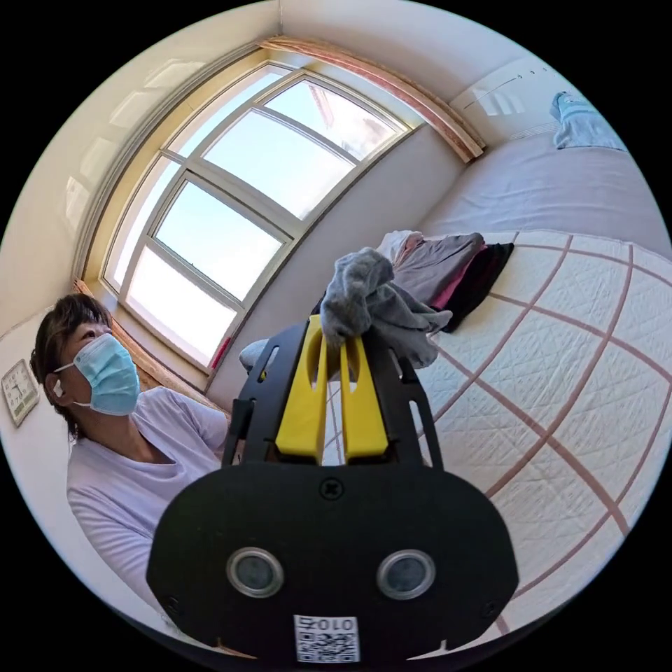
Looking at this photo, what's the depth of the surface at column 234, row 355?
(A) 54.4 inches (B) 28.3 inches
A
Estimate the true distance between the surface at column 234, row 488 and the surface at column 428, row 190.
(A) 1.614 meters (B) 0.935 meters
A
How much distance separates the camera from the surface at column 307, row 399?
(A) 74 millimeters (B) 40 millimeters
A
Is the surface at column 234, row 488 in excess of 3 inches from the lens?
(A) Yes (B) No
B
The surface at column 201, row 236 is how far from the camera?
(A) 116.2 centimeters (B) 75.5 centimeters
A
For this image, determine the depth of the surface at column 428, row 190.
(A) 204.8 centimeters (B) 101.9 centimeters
B
